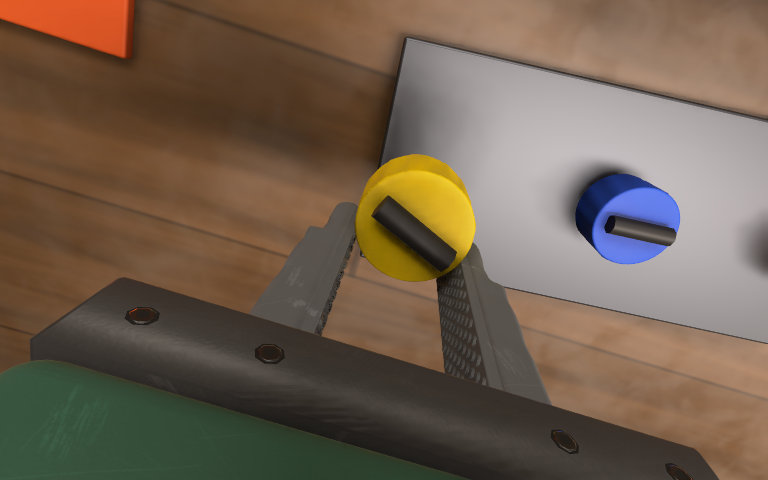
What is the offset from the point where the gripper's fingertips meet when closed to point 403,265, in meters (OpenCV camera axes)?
(0.000, 0.007, -0.026)

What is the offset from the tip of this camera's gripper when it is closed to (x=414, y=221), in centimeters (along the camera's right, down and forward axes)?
(0.3, -0.9, -4.0)

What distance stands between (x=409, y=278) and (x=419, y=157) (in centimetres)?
4.7

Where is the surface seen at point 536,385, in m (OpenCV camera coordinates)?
(0.036, 0.034, 0.099)

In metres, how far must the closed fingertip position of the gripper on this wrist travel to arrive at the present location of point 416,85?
0.09

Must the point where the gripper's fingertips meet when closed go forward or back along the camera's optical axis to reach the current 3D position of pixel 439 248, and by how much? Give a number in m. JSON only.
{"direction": "back", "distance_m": 0.039}

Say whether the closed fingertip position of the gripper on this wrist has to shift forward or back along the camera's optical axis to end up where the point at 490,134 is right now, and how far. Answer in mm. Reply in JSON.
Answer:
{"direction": "forward", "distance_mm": 45}

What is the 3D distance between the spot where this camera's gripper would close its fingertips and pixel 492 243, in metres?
0.09

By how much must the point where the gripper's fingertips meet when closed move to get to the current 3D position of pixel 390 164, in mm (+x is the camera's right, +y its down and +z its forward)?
(-5, -31, -24)

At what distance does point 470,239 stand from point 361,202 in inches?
1.65

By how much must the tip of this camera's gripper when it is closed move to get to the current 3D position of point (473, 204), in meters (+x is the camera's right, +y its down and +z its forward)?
(0.045, -0.023, 0.062)

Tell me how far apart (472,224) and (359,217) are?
0.134ft

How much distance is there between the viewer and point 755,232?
0.24 metres

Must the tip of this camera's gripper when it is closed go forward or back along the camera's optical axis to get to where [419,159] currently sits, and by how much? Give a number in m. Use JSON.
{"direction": "back", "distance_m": 0.027}

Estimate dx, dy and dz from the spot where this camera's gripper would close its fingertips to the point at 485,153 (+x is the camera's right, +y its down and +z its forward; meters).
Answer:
(0.049, -0.051, 0.050)

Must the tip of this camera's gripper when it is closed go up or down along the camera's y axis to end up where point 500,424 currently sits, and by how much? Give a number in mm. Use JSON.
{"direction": "down", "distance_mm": 28}

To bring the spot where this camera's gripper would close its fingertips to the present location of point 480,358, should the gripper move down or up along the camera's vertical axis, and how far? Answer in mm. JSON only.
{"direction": "down", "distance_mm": 27}

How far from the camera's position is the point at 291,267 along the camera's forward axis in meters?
0.12

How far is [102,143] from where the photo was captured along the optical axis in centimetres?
25.9

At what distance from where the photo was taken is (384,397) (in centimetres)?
6.6
